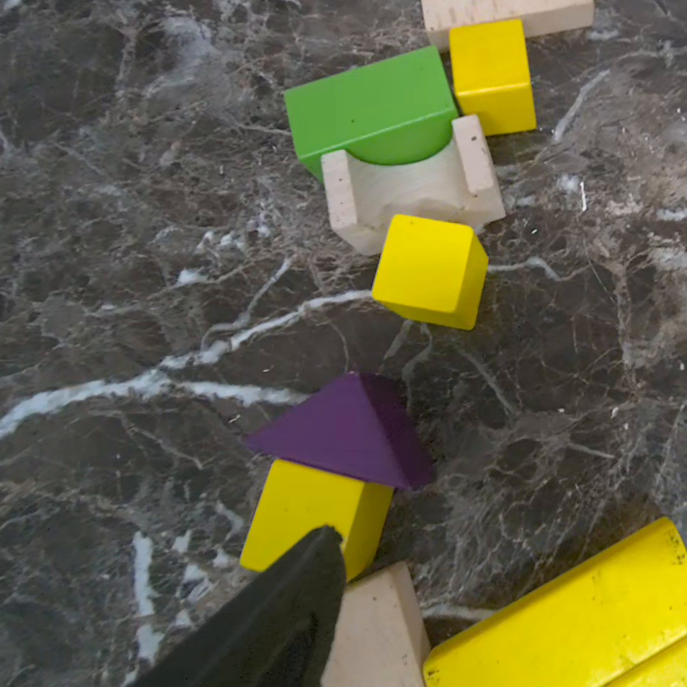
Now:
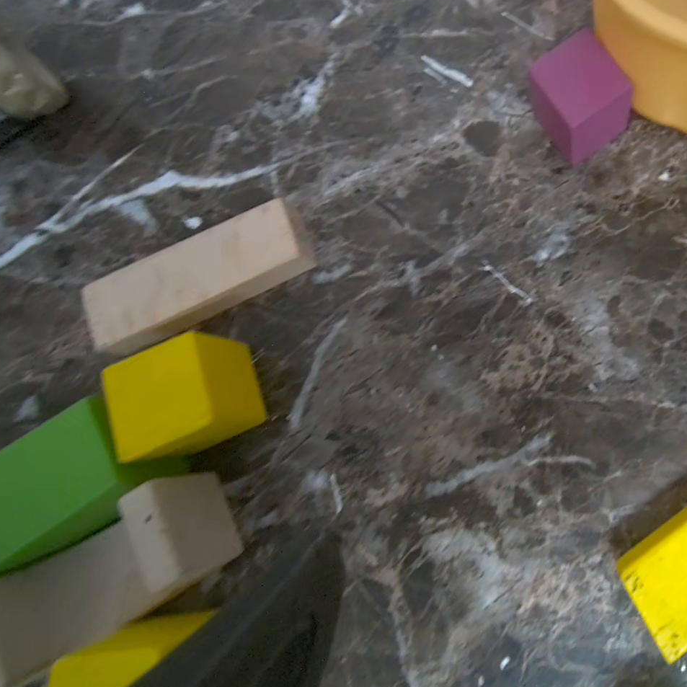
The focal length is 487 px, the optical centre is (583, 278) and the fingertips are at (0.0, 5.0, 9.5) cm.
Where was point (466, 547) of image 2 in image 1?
[684, 265]
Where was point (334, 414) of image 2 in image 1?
[589, 139]
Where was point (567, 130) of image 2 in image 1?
out of view
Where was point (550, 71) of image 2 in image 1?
out of view
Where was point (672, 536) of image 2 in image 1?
out of view
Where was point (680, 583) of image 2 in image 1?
out of view
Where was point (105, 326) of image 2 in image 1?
[434, 16]
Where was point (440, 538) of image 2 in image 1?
[663, 252]
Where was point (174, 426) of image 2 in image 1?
[500, 81]
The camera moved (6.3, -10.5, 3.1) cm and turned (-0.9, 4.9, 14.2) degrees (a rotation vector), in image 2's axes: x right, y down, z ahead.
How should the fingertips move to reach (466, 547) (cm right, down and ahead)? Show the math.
In image 1: (684, 265)
Lens distortion: small
With the camera's turn undone = (684, 265) rotated by (0.9, -4.9, -14.2) degrees = (635, 239)
Parallax in y = 239 − 547 = -308 px
Pixels from centre = 239 − 278 = -39 px
Depth = (focal length × move down − pixels from centre × move ahead) / parallax = (487 × (-10.5) − (-39) × 3.1) / (-308) = (-5113.5 − (-120.9)) / (-308) = -4992.6 / (-308) = 16.2 cm
Right of the camera ≈ -3.9 cm
Down from the camera ≈ 8.4 cm
Offset = (right, down, depth) − fingertips = (-3.9, 8.4, 16.2) − (0.0, 5.0, 9.5) = (-3.9, 3.4, 6.7) cm
Between the fingers? no
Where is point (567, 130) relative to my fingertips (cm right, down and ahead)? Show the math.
In image 1: out of view, so can't triangulate
Estimated depth ≈ 18.5 cm
Right of the camera ≈ -0.6 cm
Down from the camera ≈ -5.3 cm
Offset = (right, down, depth) − fingertips = (-0.6, -5.3, 18.5) − (0.0, 5.0, 9.5) = (-0.6, -10.3, 9.0) cm
Between the fingers? no
